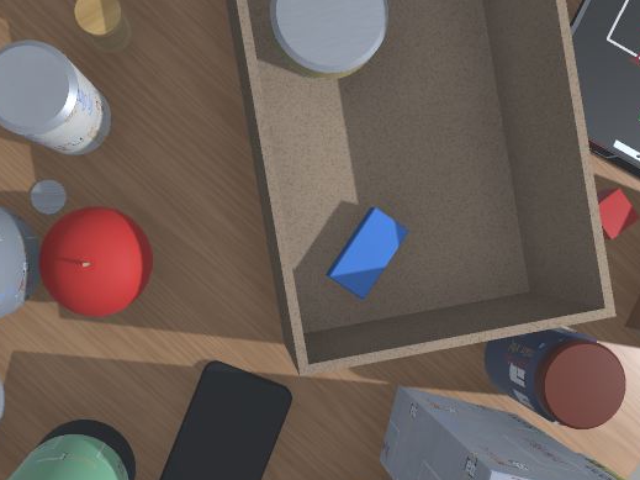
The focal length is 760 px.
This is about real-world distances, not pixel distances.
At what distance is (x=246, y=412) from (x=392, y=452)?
111mm

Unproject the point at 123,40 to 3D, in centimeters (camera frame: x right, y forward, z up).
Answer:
(-14.0, 53.4, 14.2)

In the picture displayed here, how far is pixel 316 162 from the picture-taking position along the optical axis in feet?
1.862

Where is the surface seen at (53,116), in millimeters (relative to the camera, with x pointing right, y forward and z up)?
(-148, 417, 69)

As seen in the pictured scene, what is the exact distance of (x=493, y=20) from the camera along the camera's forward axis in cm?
56.6

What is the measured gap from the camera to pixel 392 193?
0.575 meters

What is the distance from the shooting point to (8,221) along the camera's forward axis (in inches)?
19.52

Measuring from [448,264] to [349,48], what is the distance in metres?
0.179

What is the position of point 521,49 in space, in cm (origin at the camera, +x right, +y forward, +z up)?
(14.0, 52.9, 13.2)

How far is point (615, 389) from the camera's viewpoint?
49.1cm

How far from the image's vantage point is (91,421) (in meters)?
0.550

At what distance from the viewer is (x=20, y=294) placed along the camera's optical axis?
0.502 m

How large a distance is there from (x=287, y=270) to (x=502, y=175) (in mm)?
221

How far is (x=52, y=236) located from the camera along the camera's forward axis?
49.2 centimetres

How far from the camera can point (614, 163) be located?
0.598 metres
